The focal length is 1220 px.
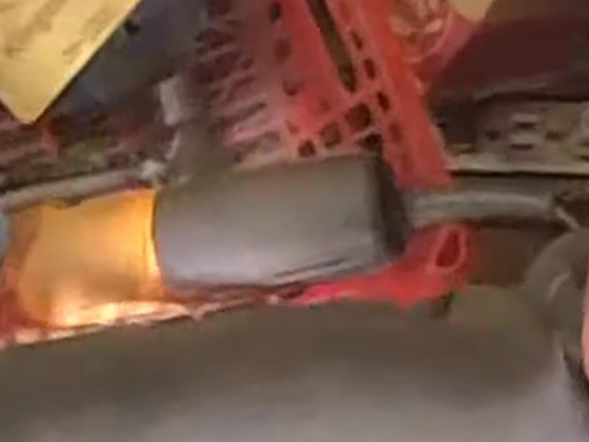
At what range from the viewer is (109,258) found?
21.33 inches

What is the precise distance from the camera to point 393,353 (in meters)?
0.262

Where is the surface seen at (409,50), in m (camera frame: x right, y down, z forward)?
(0.054, -0.081, 0.594)

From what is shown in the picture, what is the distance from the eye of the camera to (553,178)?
26.00 inches

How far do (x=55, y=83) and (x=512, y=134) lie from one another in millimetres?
245

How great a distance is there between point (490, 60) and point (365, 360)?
1.205ft

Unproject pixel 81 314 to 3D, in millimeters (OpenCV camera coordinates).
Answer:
(-98, 43, 554)

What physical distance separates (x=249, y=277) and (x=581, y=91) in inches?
9.40

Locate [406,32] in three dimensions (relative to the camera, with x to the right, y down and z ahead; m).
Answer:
(0.053, -0.090, 0.596)

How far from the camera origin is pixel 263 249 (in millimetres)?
531

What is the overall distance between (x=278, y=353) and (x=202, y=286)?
30.0 centimetres

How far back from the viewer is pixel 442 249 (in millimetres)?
541

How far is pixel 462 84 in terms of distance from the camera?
23.79 inches

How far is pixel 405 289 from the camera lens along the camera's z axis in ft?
1.762

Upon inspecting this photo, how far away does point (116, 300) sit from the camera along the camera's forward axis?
0.545 metres

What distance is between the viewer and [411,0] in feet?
1.942

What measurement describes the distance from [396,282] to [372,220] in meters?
0.030

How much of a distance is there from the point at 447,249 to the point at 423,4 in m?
0.123
